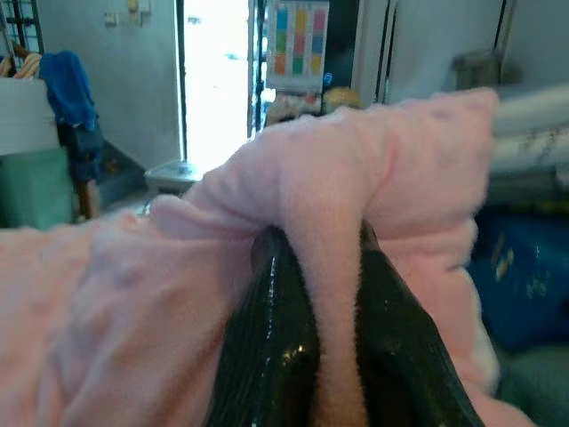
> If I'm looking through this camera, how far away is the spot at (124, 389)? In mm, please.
approx. 91 millimetres
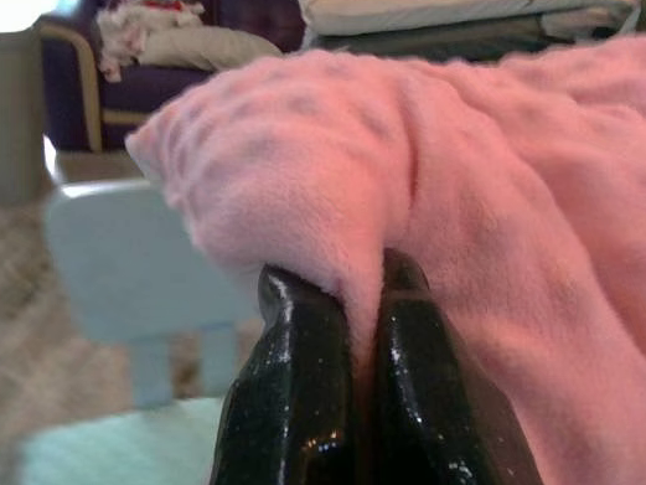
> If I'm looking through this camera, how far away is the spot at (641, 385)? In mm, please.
approx. 93 millimetres
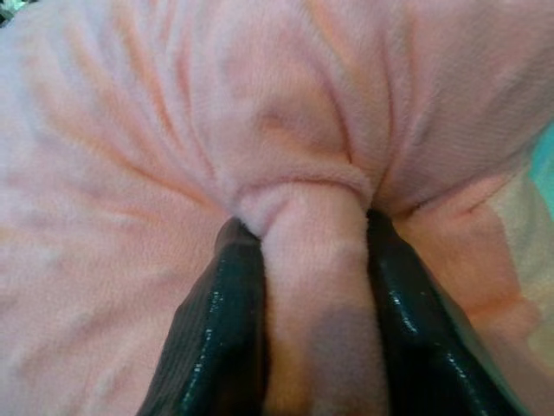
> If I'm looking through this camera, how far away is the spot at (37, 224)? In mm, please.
approx. 111 millimetres
